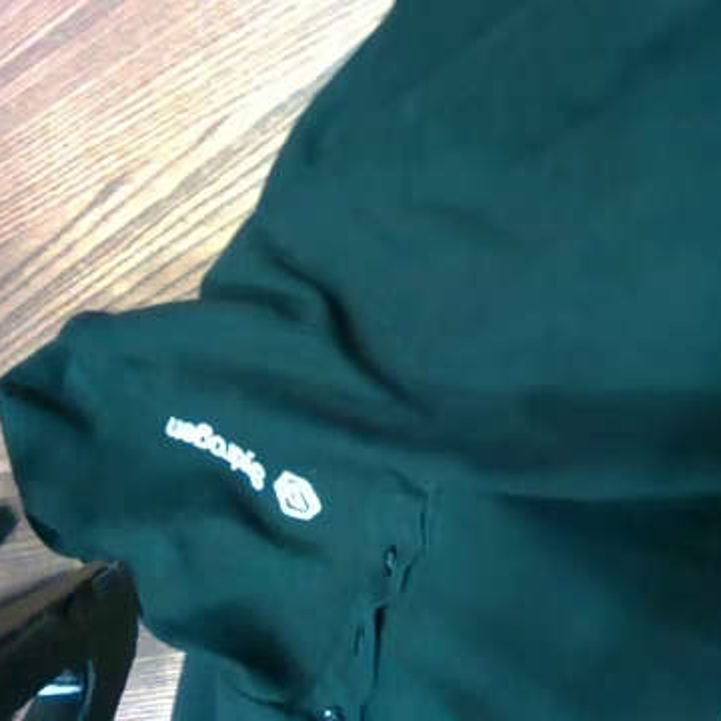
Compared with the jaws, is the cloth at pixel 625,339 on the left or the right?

Right.

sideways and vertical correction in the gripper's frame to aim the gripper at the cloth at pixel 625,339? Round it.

3 inches right, then 1 inch down.

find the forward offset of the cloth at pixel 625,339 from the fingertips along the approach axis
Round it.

6 inches forward.

